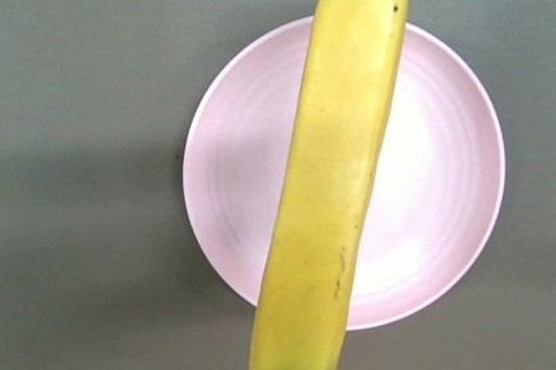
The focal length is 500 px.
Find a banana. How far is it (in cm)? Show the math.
Position in the image: (359, 25)
Endpoints: (281, 197), (365, 213)
Size in pixels = sqrt((365 - 281)**2 + (213 - 197)**2) = 86 px
Physical size ~ 2.5 cm
Depth = focal length * physical size / size in pixels = 500 * 2.5 / 86 = 14.5 cm
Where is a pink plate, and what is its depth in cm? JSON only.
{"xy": [437, 195], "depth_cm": 32.3}
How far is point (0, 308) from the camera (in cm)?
34.5
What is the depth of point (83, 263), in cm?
33.7
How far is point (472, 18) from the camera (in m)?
0.301
